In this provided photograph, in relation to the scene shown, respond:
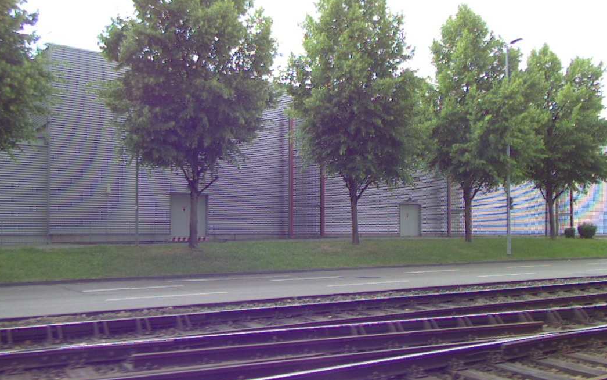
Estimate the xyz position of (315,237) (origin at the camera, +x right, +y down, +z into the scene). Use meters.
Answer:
(0.55, 2.31, 29.27)

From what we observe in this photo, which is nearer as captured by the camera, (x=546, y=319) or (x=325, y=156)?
(x=546, y=319)

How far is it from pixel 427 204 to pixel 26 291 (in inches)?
1356

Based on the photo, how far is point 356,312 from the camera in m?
9.51

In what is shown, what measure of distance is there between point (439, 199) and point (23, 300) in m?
37.0

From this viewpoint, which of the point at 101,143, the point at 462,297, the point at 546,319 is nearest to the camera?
the point at 546,319

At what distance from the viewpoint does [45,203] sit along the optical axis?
2594cm

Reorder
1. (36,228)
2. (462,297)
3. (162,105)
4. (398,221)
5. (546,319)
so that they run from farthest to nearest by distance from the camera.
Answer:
(398,221) → (36,228) → (162,105) → (462,297) → (546,319)

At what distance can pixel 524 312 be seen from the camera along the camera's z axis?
8.85m

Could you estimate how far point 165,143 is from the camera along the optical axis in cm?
2082

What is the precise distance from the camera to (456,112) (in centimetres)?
3355

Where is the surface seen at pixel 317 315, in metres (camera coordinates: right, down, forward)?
(0.20, 1.90, 9.10)

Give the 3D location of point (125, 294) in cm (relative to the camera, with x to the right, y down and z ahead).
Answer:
(-387, 217, 1193)

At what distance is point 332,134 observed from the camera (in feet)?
89.2

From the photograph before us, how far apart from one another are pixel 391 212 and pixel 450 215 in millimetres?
6346

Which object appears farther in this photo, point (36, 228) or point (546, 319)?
point (36, 228)

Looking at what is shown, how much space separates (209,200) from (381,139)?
10122mm

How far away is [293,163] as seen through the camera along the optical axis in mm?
35155

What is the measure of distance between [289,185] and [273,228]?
106 inches

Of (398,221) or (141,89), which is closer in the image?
(141,89)

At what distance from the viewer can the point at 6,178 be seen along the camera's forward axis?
2481cm

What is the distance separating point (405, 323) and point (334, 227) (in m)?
29.5

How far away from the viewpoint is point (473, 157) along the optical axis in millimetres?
31277
